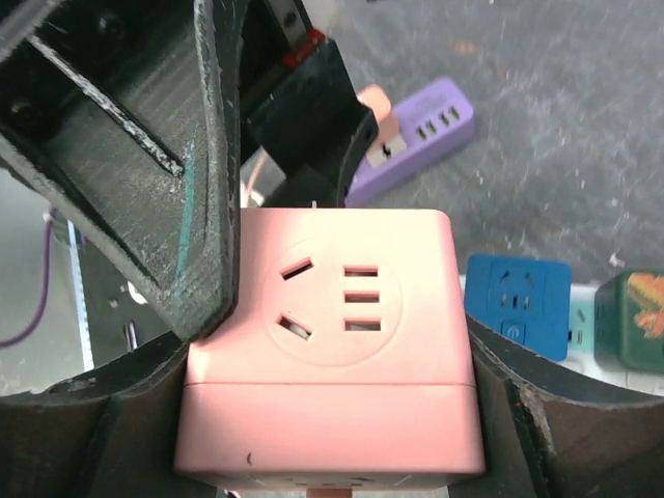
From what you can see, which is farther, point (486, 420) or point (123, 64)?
point (123, 64)

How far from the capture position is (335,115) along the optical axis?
0.672 feet

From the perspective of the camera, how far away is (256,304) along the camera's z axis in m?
0.096

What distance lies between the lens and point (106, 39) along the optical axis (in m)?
0.114

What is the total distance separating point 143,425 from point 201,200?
0.150 ft

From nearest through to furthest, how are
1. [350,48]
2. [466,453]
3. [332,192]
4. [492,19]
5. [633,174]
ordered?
[466,453], [332,192], [633,174], [492,19], [350,48]

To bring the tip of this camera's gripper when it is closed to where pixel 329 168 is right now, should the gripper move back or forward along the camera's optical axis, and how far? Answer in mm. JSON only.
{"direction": "forward", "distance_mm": 50}

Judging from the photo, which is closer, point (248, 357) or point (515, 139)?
point (248, 357)

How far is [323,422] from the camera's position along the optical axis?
0.083 meters

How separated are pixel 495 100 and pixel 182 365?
0.381m

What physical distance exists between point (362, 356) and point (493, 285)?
20.1 centimetres

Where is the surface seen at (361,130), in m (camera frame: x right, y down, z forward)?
(0.014, -0.054, 0.205)

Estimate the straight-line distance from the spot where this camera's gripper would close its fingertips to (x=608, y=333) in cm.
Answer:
19.7

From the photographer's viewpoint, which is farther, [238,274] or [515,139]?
[515,139]

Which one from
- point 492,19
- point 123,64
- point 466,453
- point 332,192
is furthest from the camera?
point 492,19

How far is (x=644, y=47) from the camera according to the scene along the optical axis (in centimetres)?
36.4

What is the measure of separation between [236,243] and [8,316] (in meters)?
0.538

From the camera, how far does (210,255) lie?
92 millimetres

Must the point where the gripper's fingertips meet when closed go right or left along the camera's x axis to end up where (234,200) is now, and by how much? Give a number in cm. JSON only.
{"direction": "left", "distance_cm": 2.1}

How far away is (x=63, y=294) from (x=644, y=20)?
61.4 cm

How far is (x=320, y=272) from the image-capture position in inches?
3.90

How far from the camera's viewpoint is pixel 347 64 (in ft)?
1.477

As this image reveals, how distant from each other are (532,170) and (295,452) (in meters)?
0.349

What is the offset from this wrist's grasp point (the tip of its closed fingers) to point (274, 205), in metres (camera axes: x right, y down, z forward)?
(-0.026, -0.036, 0.051)

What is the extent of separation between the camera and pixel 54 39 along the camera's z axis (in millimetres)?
107

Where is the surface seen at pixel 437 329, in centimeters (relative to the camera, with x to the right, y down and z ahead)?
(2.2, 1.7, 9.2)

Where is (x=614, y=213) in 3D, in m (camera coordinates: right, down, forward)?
(0.217, -0.027, 0.339)
